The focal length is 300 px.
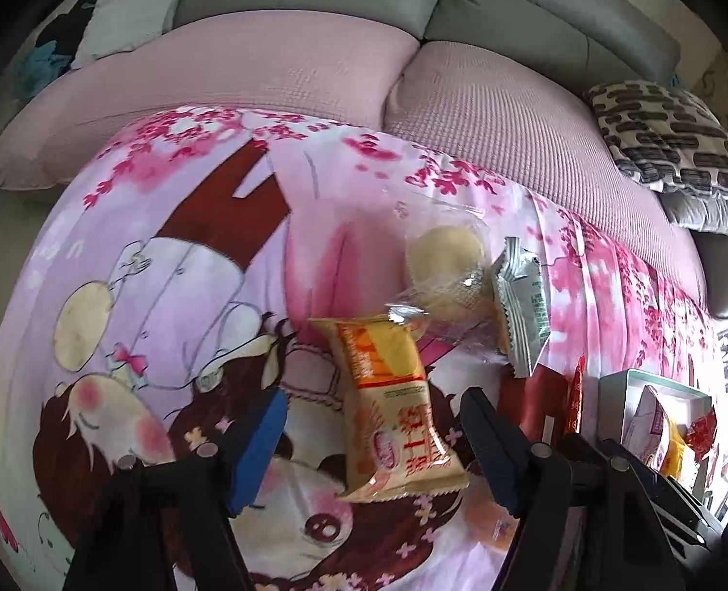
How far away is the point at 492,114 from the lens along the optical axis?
30.0 cm

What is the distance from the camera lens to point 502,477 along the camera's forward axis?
0.225 ft

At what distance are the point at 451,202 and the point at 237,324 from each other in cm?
17.7

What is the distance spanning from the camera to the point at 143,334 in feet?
0.44

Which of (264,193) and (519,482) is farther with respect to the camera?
(264,193)

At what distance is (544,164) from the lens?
0.28 meters

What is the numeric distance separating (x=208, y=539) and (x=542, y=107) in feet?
1.87

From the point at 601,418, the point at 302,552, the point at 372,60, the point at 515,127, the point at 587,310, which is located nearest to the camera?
the point at 302,552

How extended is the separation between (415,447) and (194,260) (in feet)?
0.52

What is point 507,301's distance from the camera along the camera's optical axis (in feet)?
0.44

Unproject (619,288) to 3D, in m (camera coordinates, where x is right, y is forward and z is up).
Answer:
(0.261, 0.220, 0.012)

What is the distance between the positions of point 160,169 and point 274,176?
10.5cm

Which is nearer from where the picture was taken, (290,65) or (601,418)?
(601,418)

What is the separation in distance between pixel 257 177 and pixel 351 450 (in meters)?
0.19

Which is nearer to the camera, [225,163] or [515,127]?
[225,163]

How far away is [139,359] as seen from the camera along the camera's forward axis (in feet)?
0.43

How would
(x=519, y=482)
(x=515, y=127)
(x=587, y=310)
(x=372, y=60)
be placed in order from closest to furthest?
(x=519, y=482) < (x=587, y=310) < (x=515, y=127) < (x=372, y=60)

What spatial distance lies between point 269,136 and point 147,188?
0.11 m

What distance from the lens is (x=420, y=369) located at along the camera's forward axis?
13.2 cm

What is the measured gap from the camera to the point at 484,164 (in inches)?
10.78

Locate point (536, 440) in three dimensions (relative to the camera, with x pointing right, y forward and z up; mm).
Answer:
(97, 131, -80)

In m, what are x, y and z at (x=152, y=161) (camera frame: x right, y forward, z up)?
(-0.184, 0.190, 0.121)

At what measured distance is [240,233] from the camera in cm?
17.2
